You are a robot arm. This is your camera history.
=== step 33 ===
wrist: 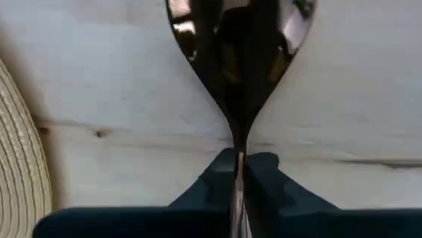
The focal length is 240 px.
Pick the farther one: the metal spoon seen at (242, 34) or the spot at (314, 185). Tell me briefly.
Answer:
Looks like the spot at (314, 185).
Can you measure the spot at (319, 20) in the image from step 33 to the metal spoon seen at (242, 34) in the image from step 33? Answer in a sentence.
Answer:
They're about 1.0 inches apart.
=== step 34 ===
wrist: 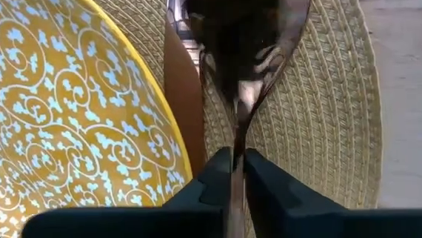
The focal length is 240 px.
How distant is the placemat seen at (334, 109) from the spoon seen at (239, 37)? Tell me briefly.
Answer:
Just about 1.8 inches.
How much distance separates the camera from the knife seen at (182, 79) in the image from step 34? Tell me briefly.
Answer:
Estimated at 4.1 inches.
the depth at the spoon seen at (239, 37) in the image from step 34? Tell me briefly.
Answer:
About 3.5 inches.
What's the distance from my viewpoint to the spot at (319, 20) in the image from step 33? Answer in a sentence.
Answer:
That's 3.0 inches.
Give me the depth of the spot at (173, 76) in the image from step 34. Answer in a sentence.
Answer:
I'd estimate 4.1 inches.
